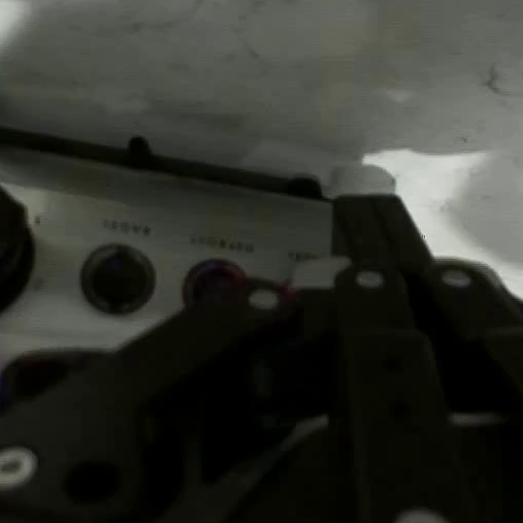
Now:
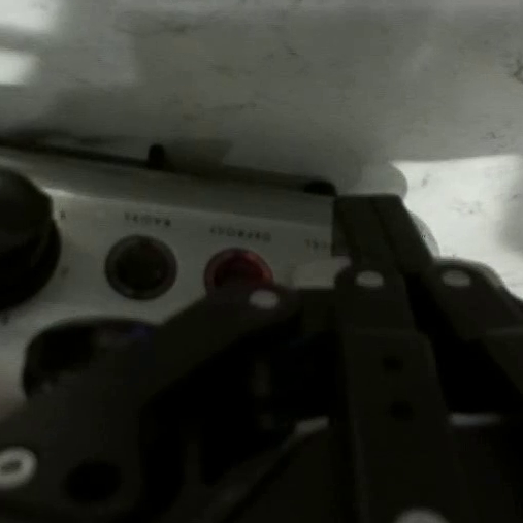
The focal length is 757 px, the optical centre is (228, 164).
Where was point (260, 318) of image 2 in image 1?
on the gripper
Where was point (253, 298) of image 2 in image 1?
on the gripper
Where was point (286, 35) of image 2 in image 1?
[246, 37]
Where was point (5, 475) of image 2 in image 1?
on the gripper
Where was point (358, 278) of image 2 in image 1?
on the gripper
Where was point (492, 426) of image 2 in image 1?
on the gripper
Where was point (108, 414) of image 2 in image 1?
on the gripper
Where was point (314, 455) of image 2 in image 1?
on the gripper
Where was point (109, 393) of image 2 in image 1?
on the gripper
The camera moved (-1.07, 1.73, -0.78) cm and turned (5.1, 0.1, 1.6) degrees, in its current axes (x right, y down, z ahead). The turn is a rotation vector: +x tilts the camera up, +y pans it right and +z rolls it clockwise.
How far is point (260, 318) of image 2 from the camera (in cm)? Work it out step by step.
Match in image 1: it moves with the camera, so can't triangulate
Depth by eye ~ 11.5 cm
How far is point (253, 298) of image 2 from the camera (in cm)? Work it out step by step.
Match in image 1: it moves with the camera, so can't triangulate
Depth by eye ~ 11.9 cm
